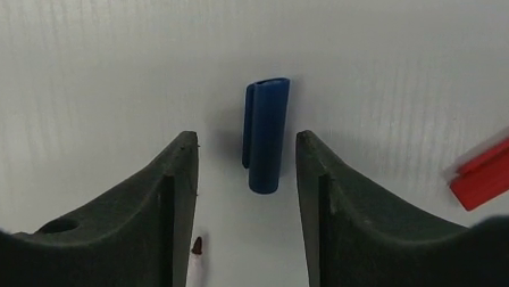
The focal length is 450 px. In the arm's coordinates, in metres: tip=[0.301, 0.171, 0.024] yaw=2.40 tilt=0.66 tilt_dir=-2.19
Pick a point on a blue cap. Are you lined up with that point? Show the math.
Blue cap: pixel (265, 134)
Where the gripper would land if lowered vertically: (247, 134)
Error right in the image ≈ 0.006 m
Error up in the image ≈ 0.000 m
Image right, in the arm's axes = (cos(yaw), sin(yaw)) = (cos(2.40), sin(2.40)) = (-0.737, 0.675)
Image up, in the arm's axes = (-sin(yaw), cos(yaw)) = (-0.675, -0.737)
Move = error right × image right + error up × image up = 0.006 × (-0.737, 0.675) + 0.000 × (-0.675, -0.737) = (-0.004, 0.004) m
Target = tip + move = (0.301, 0.171) + (-0.004, 0.004) = (0.297, 0.175) m
Length of the move = √((-0.004)² + 0.004²) = 0.006 m
Lined up (within 0.02 m)? 0.006 < 0.02, so yes
